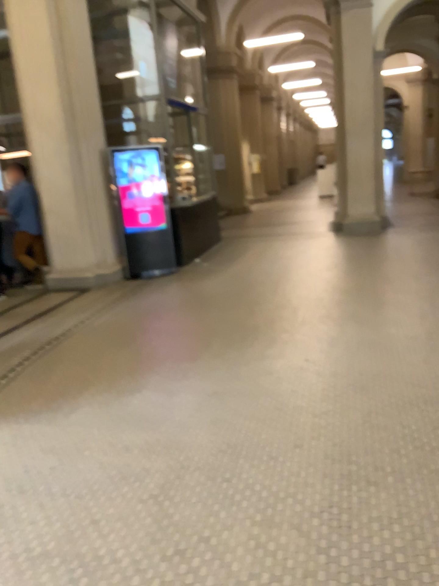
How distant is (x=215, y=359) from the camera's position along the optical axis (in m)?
3.85

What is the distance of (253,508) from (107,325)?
318 centimetres

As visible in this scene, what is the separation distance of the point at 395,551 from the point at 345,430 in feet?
2.83

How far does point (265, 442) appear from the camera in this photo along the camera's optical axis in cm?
263

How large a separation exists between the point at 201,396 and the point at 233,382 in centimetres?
28

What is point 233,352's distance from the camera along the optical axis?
12.9ft

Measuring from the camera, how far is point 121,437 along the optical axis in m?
2.82

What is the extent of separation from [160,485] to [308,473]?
0.71 m

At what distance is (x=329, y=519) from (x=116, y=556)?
87cm

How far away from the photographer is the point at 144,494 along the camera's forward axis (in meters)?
2.30

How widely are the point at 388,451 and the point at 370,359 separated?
118cm

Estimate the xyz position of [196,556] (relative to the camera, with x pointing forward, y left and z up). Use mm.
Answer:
(1893, 91, -1019)

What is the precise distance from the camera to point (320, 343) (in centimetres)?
395

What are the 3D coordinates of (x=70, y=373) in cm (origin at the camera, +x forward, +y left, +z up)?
(385, 117, -64)

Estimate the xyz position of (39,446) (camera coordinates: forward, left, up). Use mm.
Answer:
(2812, 1038, -886)

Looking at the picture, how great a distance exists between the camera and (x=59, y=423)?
3055mm

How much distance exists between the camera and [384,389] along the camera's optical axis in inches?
122

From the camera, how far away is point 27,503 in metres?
2.31
